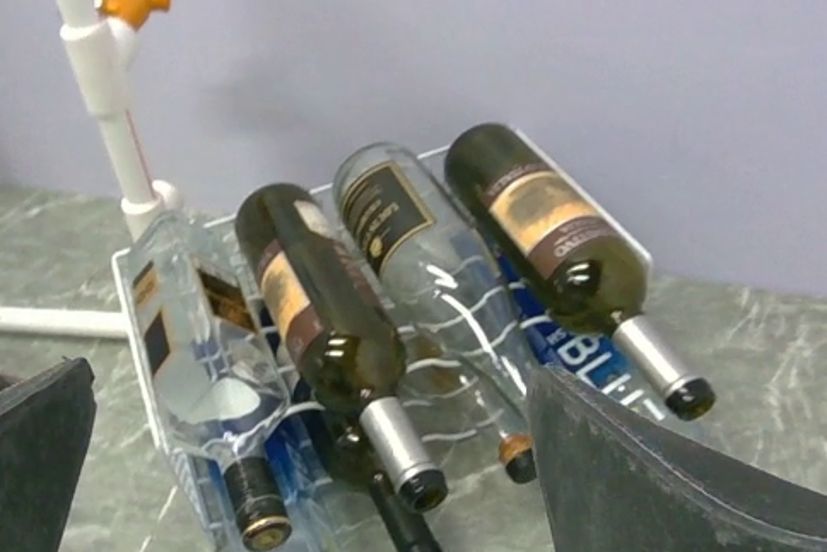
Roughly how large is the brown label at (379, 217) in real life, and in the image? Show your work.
Actual size ≈ 5.6 cm
Edge pixels: (354, 234), (415, 193)
Apparent size = sqrt((415 - 354)^2 + (234 - 193)^2) = 73 px
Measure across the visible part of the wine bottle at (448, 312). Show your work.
Actual size ≈ 6.7 cm
Edge pixels: (419, 330), (501, 283)
Apparent size = sqrt((501 - 419)^2 + (330 - 283)^2) = 95 px
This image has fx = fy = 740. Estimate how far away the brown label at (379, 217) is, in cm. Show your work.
Depth = focal length * actual size / apparent size = 740 * 5.6 / 73 = 56.8 cm
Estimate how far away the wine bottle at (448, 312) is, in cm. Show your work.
Depth = focal length * actual size / apparent size = 740 * 6.7 / 95 = 52.2 cm
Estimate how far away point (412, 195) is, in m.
0.55
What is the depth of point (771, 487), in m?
0.09
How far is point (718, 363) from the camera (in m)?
0.63
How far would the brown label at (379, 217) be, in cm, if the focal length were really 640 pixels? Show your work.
Depth = focal length * actual size / apparent size = 640 * 5.6 / 73 = 49.1 cm
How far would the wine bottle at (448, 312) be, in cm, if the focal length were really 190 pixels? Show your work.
Depth = focal length * actual size / apparent size = 190 * 6.7 / 95 = 13.4 cm
